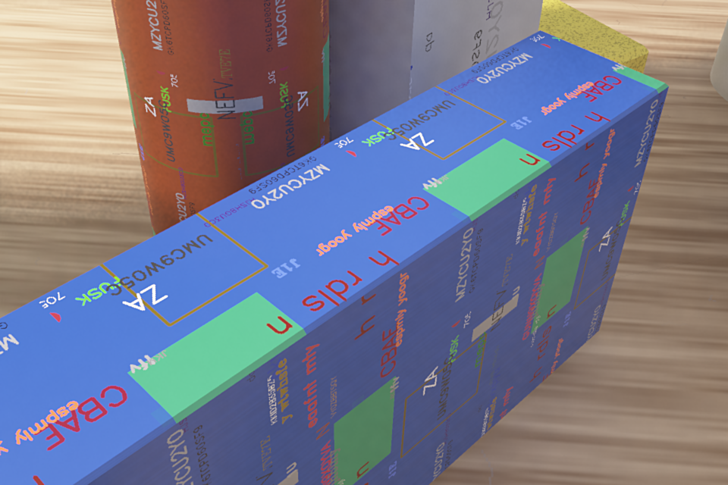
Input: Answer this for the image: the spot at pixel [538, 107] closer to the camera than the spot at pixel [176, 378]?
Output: Nope
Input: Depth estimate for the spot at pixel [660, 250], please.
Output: Somewhere near 28.8 centimeters.
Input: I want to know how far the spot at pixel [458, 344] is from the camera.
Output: About 18.8 centimeters from the camera.
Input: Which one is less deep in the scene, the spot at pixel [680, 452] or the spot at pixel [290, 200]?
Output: Should be the spot at pixel [290, 200].
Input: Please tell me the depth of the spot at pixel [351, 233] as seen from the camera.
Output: It's about 16.0 centimeters away.
